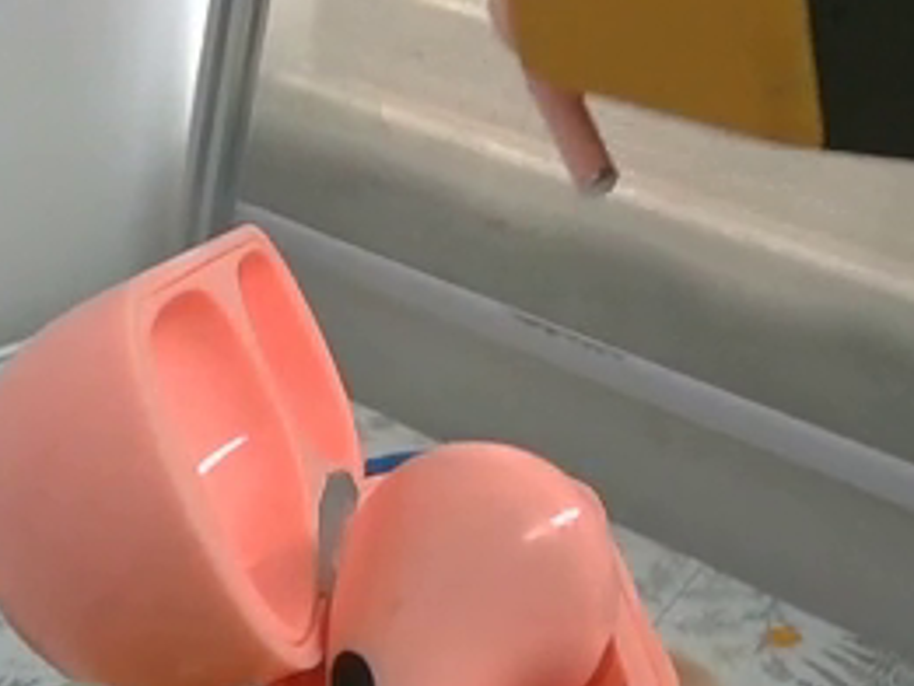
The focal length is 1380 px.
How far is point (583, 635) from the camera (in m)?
0.069
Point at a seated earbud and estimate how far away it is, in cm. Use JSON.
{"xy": [478, 582], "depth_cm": 6.7}
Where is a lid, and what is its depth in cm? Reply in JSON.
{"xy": [152, 456], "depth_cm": 6.2}
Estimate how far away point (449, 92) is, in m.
0.960
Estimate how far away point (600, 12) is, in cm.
16.3
